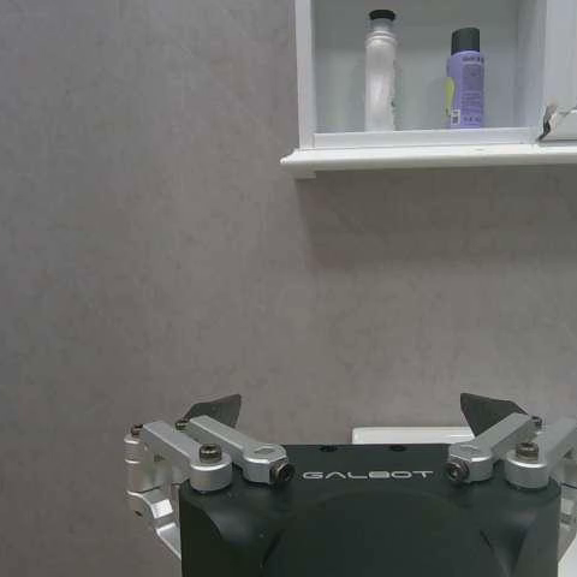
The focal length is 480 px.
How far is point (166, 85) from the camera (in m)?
0.653
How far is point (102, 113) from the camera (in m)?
0.663
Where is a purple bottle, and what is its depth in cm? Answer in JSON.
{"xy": [465, 63], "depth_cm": 55.7}
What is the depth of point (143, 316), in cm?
70.4
